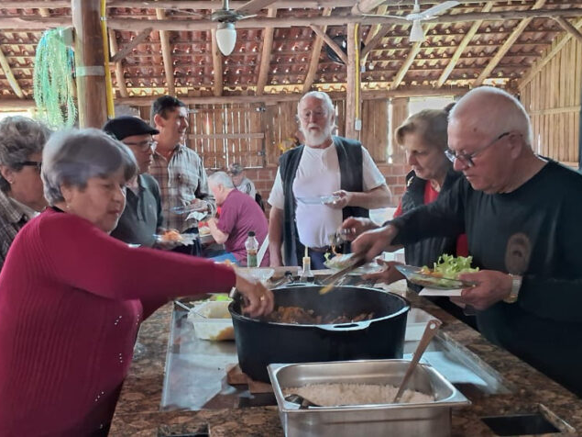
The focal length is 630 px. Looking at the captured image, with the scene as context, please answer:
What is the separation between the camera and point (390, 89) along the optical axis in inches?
478

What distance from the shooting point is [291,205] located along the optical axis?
4055 mm

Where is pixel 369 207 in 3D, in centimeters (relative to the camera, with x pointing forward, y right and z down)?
(388, 48, -7)

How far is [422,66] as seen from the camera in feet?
39.2

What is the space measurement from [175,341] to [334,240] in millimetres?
1193

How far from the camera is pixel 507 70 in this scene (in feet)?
40.8

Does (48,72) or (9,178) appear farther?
(48,72)

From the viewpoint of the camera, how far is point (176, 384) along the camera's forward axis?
163 centimetres

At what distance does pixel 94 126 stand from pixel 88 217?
2.24 metres

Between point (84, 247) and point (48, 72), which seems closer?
point (84, 247)

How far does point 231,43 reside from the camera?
5.62 meters

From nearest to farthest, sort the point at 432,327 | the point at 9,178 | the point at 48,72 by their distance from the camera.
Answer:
the point at 432,327 → the point at 9,178 → the point at 48,72

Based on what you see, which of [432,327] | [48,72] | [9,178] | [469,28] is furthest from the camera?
[469,28]

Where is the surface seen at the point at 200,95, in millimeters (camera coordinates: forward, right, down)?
(11738, -1690, -2278)

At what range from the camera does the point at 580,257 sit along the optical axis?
1779 millimetres

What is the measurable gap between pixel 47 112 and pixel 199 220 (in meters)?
1.22

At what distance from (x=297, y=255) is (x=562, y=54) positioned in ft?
30.7

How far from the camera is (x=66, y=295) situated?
150cm

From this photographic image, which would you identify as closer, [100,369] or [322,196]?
[100,369]

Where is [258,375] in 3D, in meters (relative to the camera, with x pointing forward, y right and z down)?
(1.58, -0.08, 0.39)

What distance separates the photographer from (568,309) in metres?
1.77

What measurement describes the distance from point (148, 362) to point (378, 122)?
426 inches

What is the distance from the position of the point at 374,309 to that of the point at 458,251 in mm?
808
